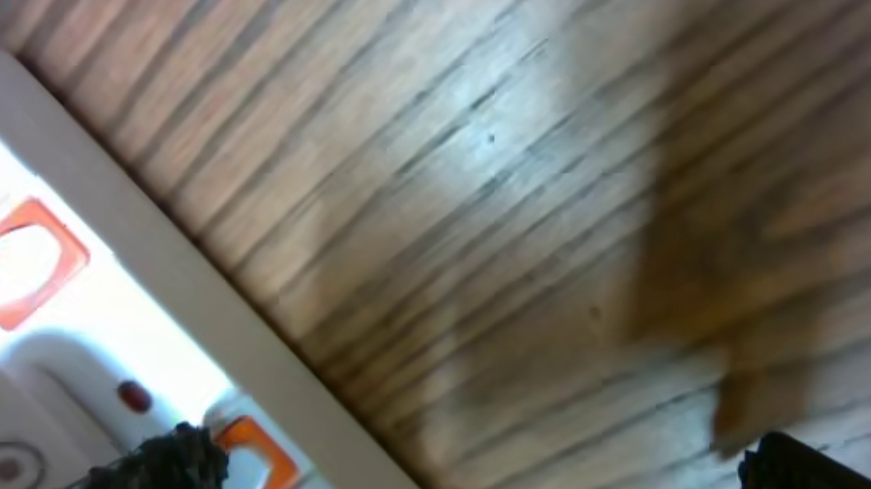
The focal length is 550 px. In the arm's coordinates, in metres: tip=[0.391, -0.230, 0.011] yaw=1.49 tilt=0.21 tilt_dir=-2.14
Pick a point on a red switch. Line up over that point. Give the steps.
Red switch: pixel (19, 264)
Going straight down, the gripper lands at: (504, 403)
Error right in the image ≈ -0.084 m
Error up in the image ≈ 0.031 m
Image right, in the arm's axes = (cos(yaw), sin(yaw)) = (cos(1.49), sin(1.49)) = (0.081, 0.997)
Image up, in the arm's axes = (-sin(yaw), cos(yaw)) = (-0.997, 0.081)
Move = error right · image right + error up · image up = -0.084 · (0.081, 0.997) + 0.031 · (-0.997, 0.081) = (-0.038, -0.081) m
Target = tip + move = (0.391, -0.230) + (-0.038, -0.081) = (0.353, -0.311) m
Distance to move = √((-0.038)² + (-0.081)²) = 0.089 m
Lined up before the move (within 0.02 m)? 0.089 ≥ 0.02, so no
